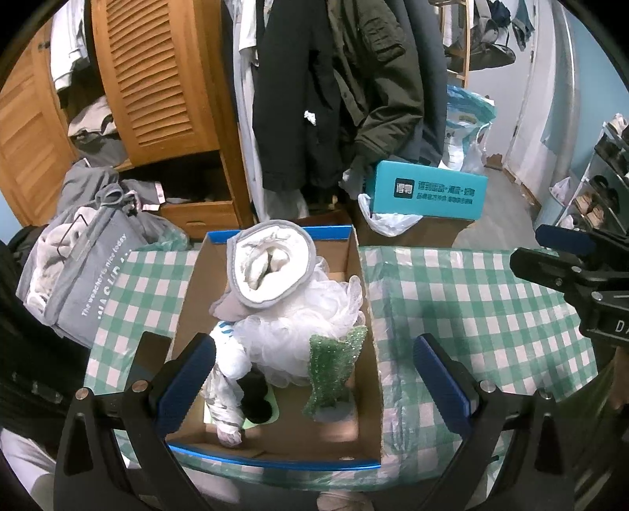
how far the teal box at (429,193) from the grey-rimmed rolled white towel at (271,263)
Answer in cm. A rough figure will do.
Roughly 48 centimetres.

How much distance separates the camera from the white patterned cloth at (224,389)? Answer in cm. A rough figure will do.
Roughly 25 centimetres.

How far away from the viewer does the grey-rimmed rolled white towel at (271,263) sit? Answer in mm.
Roughly 265 millimetres.

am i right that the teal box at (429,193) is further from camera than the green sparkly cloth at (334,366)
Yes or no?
Yes.

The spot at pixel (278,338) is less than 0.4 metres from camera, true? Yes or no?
Yes.

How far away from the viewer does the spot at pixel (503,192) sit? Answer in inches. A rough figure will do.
Roughly 48 inches.

